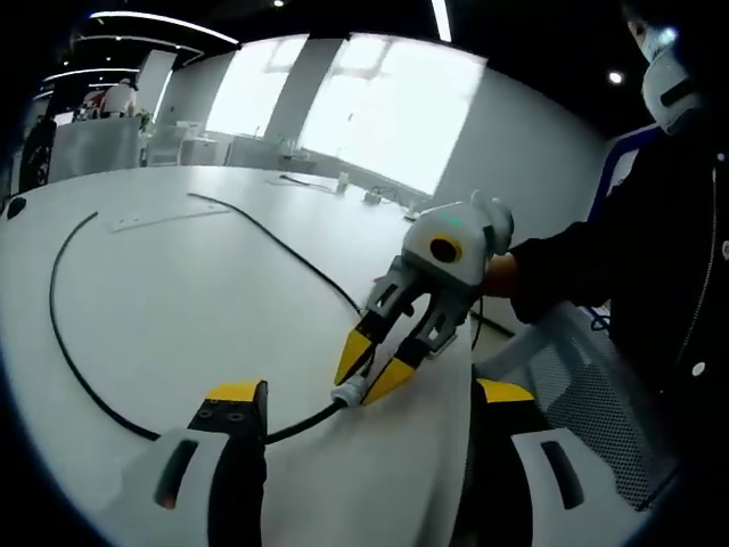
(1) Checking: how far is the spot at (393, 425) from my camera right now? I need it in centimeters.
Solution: roughly 18.9 centimeters
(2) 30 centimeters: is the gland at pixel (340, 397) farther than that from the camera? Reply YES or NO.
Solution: NO
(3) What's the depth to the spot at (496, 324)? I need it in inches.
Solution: roughly 94.4 inches
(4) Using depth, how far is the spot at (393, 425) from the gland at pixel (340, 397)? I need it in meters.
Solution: roughly 0.073 meters
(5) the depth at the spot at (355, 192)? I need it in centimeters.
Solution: roughly 164.7 centimeters
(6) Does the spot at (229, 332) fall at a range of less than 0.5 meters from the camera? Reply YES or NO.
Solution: YES
